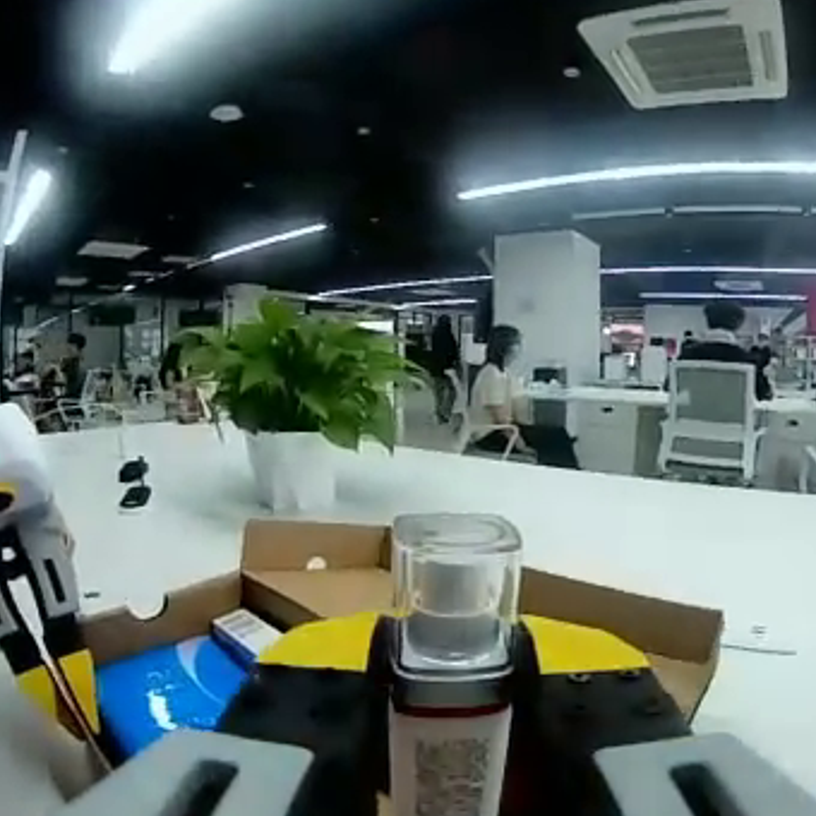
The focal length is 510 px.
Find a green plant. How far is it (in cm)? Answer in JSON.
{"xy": [289, 373], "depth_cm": 72.2}
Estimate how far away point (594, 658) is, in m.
0.084
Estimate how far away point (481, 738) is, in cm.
9.2
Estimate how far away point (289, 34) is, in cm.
200.2
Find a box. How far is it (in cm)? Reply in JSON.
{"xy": [306, 572], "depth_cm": 36.9}
